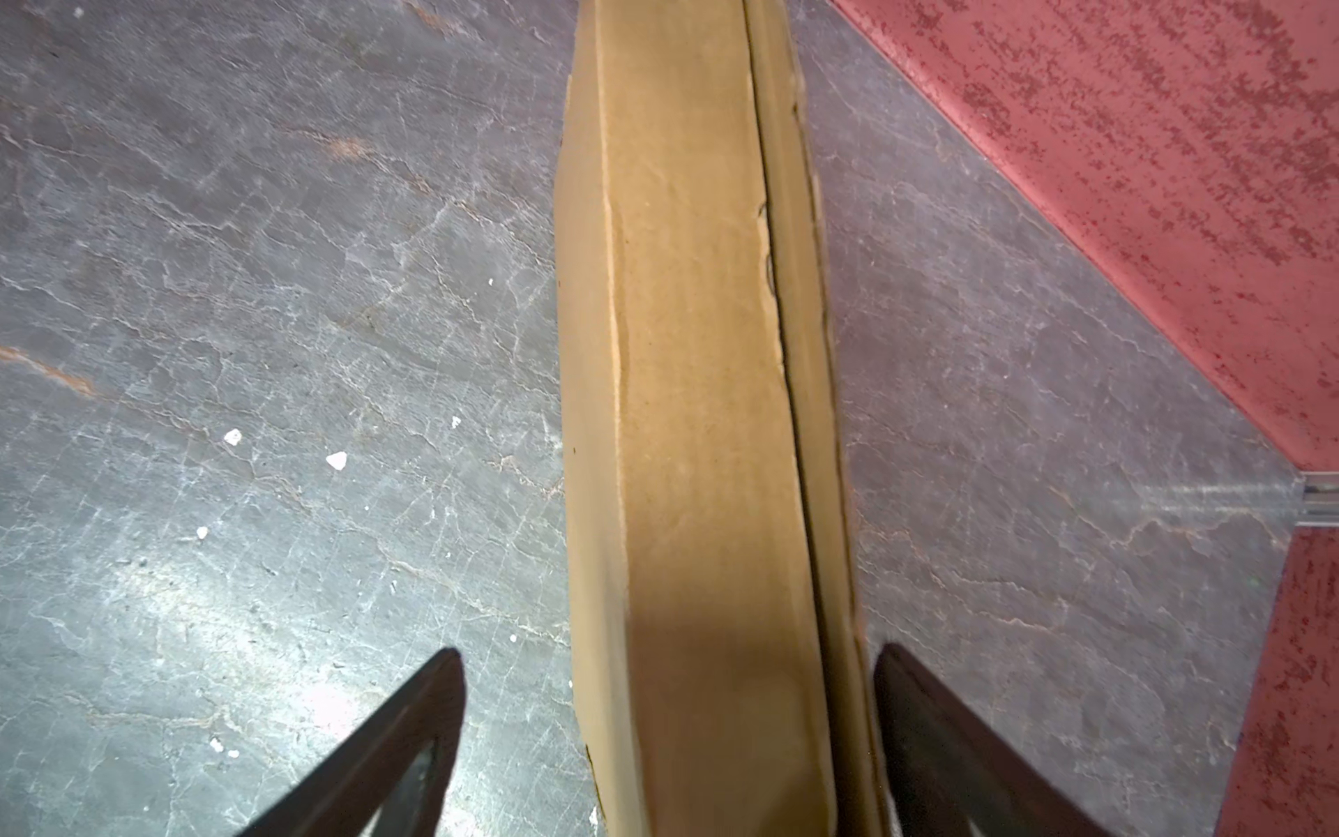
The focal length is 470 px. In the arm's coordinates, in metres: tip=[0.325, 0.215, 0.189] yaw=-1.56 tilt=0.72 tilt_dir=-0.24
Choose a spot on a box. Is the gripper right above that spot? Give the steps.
Box: at (699, 167)
Spot straight below the gripper: (587, 577)
Gap right in the picture ≈ 0.006 m
Gap up in the picture ≈ 0.098 m
Picture right, in the arm's axes = (cos(yaw), sin(yaw)) = (cos(-1.56), sin(-1.56)) = (0.011, -1.000)
Picture up, in the arm's axes = (-sin(yaw), cos(yaw)) = (1.000, 0.011)
Move = gap right × picture right + gap up × picture up = 0.006 × (0.011, -1.000) + 0.098 × (1.000, 0.011) = (0.098, -0.005) m
Target = tip + move = (0.325, 0.215) + (0.098, -0.005) = (0.423, 0.210) m
Length of the move = √(0.098² + (-0.005)²) = 0.098 m
Lined up (within 0.02 m)? 0.098 ≥ 0.02, so no
